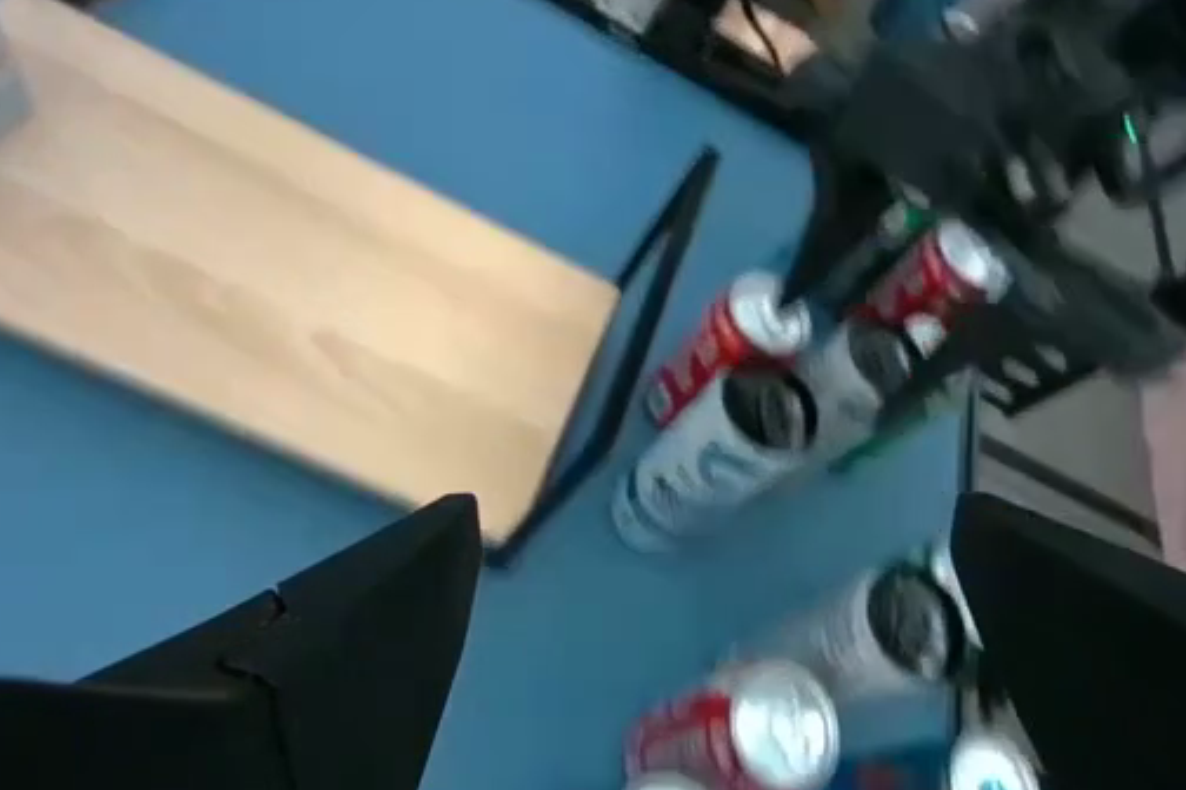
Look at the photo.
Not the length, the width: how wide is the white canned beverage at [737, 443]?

~5.6 cm

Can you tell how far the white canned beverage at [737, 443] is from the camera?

~36.9 cm

